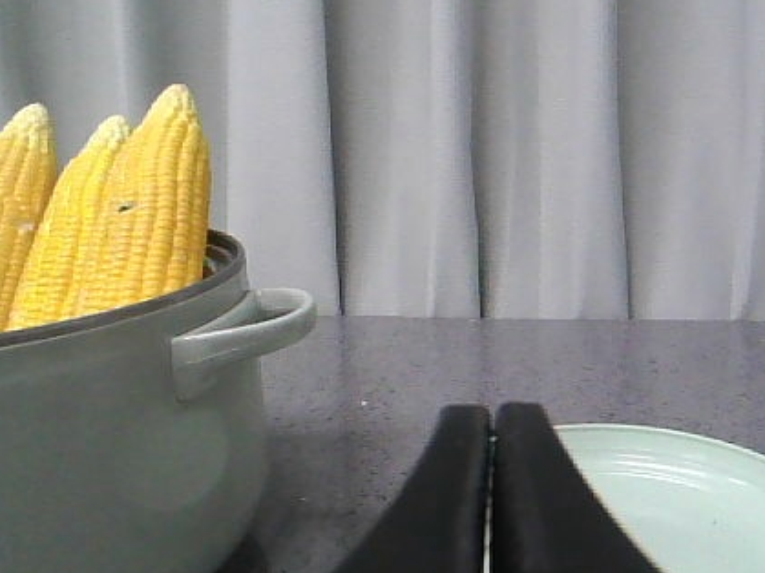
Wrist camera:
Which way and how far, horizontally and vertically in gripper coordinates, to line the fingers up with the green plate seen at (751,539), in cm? 11.1 centimeters to the right and 18.7 centimeters down
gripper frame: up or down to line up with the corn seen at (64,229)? down
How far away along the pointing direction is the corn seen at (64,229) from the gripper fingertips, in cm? 29.3 centimeters
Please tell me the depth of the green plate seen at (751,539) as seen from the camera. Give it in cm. 39.1 centimeters
